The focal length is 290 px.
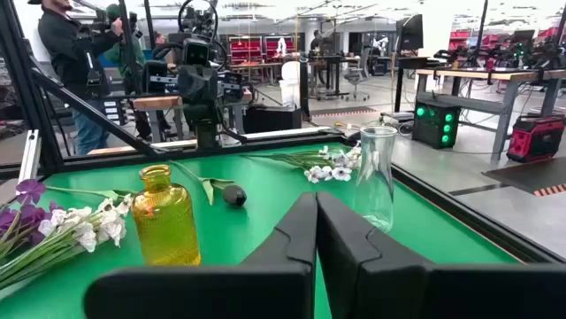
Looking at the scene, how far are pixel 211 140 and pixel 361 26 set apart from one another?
17.054 feet

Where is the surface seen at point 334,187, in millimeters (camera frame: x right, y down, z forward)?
(106, 60, 577)

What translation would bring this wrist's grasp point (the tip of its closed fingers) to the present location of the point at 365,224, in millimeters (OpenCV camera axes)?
(12, 0, -32)

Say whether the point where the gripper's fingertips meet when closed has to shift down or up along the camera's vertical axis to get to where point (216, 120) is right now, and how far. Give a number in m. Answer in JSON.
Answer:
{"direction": "up", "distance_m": 0.111}

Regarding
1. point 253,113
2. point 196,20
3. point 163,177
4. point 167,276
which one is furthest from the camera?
point 253,113

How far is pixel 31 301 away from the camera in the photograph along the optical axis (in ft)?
1.093

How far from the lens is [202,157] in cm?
80.1

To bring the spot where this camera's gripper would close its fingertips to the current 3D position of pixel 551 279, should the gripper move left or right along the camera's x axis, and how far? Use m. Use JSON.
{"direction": "right", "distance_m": 0.022}

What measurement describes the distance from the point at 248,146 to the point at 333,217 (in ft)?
2.541

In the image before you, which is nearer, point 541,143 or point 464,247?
point 464,247

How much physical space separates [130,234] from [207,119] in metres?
0.349

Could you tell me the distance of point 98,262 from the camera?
1.282 ft

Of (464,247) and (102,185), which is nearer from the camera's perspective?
(464,247)

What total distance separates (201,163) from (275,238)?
2.357 feet

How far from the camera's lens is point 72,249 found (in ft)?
1.273

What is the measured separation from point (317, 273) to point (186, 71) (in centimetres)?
42.4

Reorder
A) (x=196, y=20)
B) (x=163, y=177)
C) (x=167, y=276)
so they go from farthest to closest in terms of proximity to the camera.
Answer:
(x=196, y=20) > (x=163, y=177) > (x=167, y=276)

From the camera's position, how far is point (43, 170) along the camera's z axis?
71.8 centimetres

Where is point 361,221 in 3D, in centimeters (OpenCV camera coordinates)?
(2.2, 1.8, 8.0)

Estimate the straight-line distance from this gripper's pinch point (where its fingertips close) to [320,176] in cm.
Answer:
51.3

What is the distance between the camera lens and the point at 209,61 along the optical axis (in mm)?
578

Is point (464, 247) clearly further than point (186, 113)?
No

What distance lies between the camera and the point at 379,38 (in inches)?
203.88

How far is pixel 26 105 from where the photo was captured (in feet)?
2.016

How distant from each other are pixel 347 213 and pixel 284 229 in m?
0.021

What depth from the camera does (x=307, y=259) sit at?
60 mm

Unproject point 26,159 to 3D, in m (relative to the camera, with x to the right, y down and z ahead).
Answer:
(-0.537, 0.005, 0.596)
